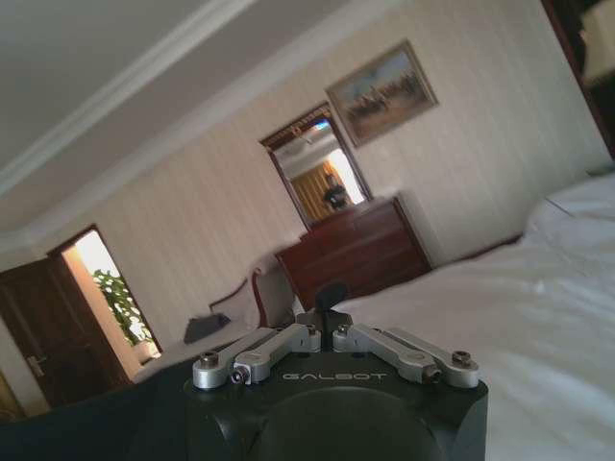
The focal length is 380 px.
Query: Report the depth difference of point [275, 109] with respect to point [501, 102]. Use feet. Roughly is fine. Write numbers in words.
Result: Two feet.
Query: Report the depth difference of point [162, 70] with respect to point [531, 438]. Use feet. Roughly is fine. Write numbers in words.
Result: Seven feet.
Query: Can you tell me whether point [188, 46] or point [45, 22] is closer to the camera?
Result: Point [45, 22].
